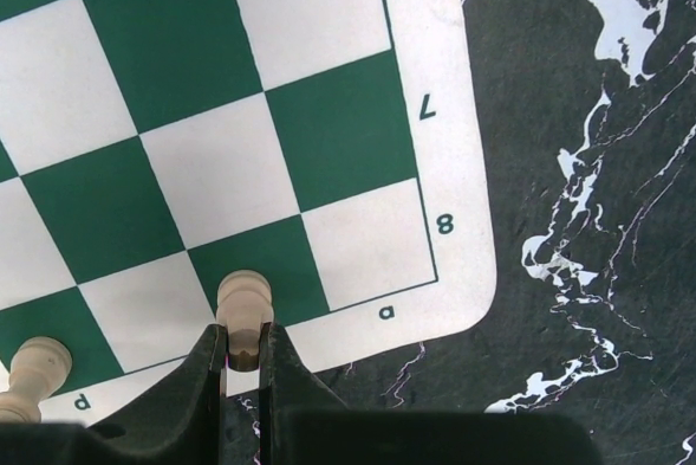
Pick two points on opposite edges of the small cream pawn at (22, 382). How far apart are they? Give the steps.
True span: about 1.3 cm
Edge pixels: (9, 374), (46, 397)
Span in the image = sqrt((46 - 9)^2 + (397 - 374)^2) = 44 px
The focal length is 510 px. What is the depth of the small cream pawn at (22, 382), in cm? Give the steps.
Distance from the camera = focal length * true span / span in the image = 510 * 1.3 / 44 = 15.1 cm
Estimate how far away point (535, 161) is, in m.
0.155
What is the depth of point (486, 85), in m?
0.145
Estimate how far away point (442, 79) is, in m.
0.143
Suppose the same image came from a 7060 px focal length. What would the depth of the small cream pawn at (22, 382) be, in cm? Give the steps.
Distance from the camera = focal length * true span / span in the image = 7060 * 1.3 / 44 = 208.6 cm
